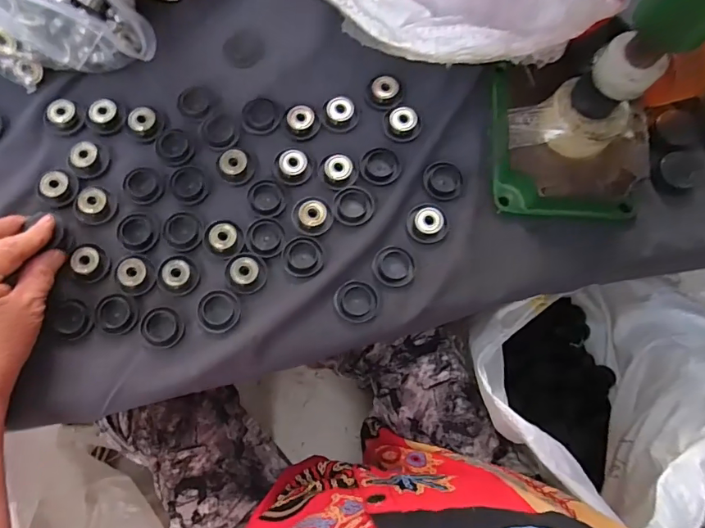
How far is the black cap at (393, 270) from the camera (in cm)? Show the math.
Edges: (373, 267), (414, 267)
Physical span ≈ 3.3 cm
Span in pixels = 414 - 373 = 41 px
Focal length ≈ 460 px
Depth = focal length · physical span / span in pixels = 460 · 3.3 / 41 = 37.0 cm
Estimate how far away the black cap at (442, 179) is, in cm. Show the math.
Edges: (423, 180), (462, 180)
Physical span ≈ 3.3 cm
Span in pixels = 462 - 423 = 39 px
Depth = focal length · physical span / span in pixels = 460 · 3.3 / 39 = 38.9 cm
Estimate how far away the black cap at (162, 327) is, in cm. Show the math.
Edges: (140, 327), (183, 327)
Physical span ≈ 3.4 cm
Span in pixels = 183 - 140 = 43 px
Depth = focal length · physical span / span in pixels = 460 · 3.4 / 43 = 36.4 cm
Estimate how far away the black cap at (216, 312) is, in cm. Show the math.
Edges: (218, 291), (218, 333)
Physical span ≈ 3.3 cm
Span in pixels = 333 - 291 = 42 px
Depth = focal length · physical span / span in pixels = 460 · 3.3 / 42 = 36.1 cm
